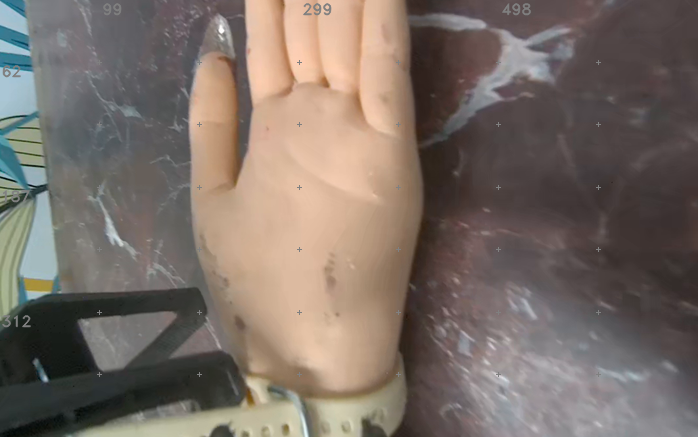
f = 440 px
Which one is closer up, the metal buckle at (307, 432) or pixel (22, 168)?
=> metal buckle at (307, 432)
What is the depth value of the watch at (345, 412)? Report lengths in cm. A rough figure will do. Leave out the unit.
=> 13
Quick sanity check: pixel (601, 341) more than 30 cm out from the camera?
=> no
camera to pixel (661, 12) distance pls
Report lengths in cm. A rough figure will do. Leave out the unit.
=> 10
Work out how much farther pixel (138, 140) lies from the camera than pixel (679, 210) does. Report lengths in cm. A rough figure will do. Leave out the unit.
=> 19
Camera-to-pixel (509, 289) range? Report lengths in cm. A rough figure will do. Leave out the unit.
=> 13
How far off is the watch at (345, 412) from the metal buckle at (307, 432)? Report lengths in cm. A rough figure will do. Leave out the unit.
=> 1
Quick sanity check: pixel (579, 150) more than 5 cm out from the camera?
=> yes
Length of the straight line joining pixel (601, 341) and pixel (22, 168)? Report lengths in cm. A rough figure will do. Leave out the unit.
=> 65
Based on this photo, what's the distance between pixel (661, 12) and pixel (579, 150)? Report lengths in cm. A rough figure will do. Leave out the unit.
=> 3
